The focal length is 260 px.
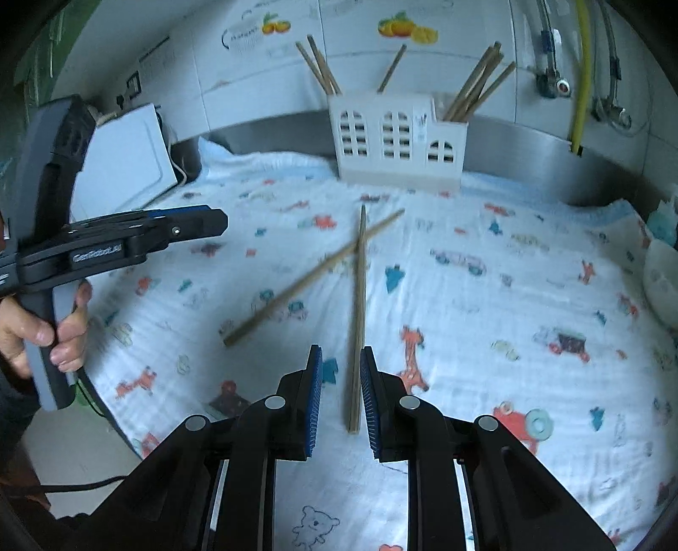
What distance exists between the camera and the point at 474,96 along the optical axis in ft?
0.70

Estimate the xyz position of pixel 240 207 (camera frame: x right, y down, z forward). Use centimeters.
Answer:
(-14.8, -12.3, 36.4)

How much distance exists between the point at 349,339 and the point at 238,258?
15.9cm

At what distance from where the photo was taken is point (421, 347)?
0.547ft

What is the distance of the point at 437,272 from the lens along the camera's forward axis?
21.6 cm

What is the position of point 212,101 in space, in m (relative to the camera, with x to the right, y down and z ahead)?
(-0.294, -0.439, 0.442)

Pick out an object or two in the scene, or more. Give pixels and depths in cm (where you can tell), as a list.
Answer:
- white appliance (123, 165)
- white utensil holder (396, 138): 30.2 cm

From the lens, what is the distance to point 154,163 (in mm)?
467

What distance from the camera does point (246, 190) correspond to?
41.8 centimetres

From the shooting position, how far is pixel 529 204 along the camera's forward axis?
0.30 meters

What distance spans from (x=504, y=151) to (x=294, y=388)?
0.46 metres

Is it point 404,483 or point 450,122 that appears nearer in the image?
point 404,483

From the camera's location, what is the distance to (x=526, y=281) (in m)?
0.20

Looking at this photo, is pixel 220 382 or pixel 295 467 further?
pixel 220 382

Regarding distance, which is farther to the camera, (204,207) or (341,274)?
(341,274)

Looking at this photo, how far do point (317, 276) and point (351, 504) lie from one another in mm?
179

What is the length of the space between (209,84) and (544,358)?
739 mm

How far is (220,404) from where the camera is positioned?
0.486 feet
